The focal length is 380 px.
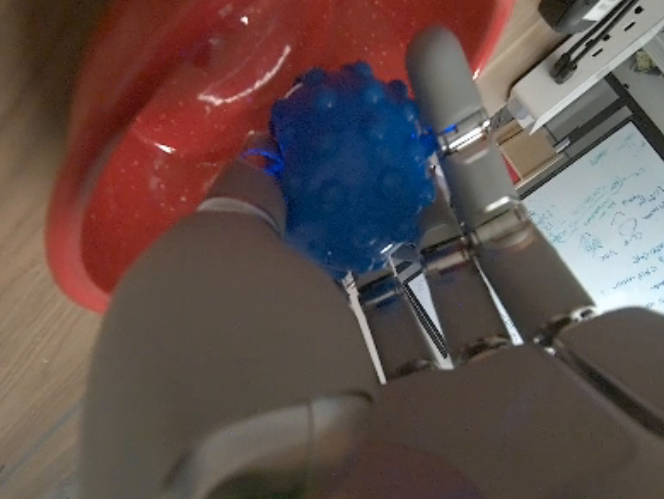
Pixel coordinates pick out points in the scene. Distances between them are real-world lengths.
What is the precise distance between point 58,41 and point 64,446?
2.037 ft

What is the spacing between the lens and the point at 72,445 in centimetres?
55.4

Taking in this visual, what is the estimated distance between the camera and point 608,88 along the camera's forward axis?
1.778 meters

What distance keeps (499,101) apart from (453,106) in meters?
0.396

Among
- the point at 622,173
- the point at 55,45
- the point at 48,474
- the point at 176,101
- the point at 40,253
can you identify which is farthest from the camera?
the point at 622,173

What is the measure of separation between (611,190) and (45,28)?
81.97 inches

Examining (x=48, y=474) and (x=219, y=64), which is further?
(x=48, y=474)

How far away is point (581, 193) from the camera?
176.1cm

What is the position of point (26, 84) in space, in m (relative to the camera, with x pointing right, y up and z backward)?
(-0.086, 0.042, -0.106)

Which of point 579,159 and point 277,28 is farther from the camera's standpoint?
point 579,159

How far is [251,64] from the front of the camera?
0.152 meters

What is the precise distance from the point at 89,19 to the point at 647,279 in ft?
7.012

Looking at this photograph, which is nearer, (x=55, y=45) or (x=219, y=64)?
(x=55, y=45)

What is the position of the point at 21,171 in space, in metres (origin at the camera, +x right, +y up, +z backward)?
(-0.105, 0.024, -0.126)

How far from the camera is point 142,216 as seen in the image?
0.478ft

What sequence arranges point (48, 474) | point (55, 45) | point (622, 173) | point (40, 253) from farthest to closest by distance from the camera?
point (622, 173), point (48, 474), point (40, 253), point (55, 45)

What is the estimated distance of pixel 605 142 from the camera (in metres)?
1.724

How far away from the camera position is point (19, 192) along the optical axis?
13.2cm

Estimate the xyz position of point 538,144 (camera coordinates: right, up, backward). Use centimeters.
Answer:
(54.3, 25.2, -104.0)

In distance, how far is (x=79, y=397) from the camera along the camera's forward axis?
1.230ft

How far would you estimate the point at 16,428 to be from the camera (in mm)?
333

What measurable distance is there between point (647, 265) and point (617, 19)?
172.4 cm

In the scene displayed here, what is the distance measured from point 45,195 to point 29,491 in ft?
2.726
